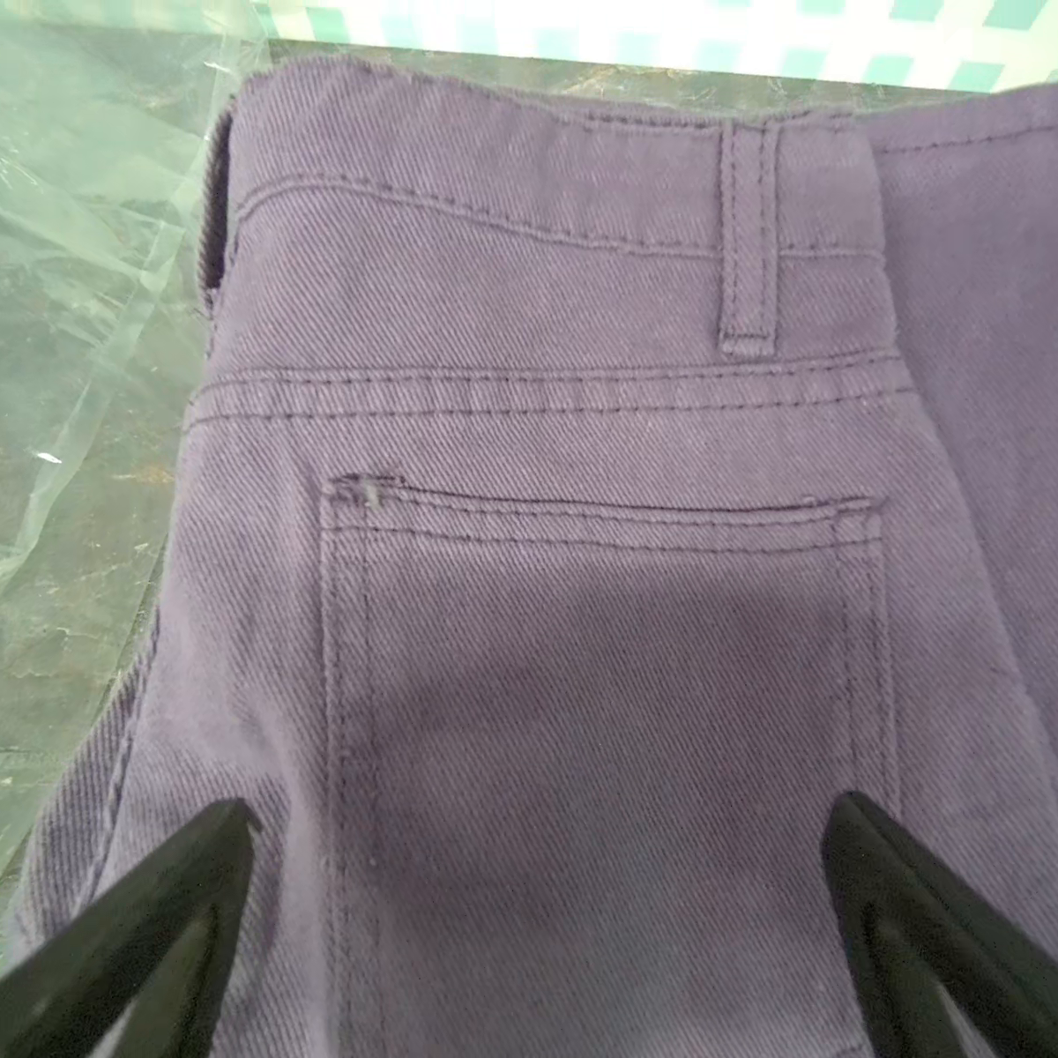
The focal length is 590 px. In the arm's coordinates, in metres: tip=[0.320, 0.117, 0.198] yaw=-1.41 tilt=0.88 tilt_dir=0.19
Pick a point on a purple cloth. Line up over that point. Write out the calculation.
Purple cloth: pixel (699, 501)
Where the gripper would land: (543, 838)
Error right in the picture ≈ 0.036 m
Error up in the picture ≈ 0.067 m
Picture right, in the arm's axes = (cos(yaw), sin(yaw)) = (cos(-1.41), sin(-1.41)) = (0.160, -0.987)
Picture up, in the arm's axes = (-sin(yaw), cos(yaw)) = (0.987, 0.160)
Move = error right * picture right + error up * picture up = 0.036 * (0.160, -0.987) + 0.067 * (0.987, 0.160) = (0.072, -0.025) m
Goal = tip + move = (0.320, 0.117) + (0.072, -0.025) = (0.392, 0.092) m
Length of the move = sqrt(0.072^2 + (-0.025)^2) = 0.076 m
Lined up already (within 0.02 m)? 0.076 >= 0.02, so no
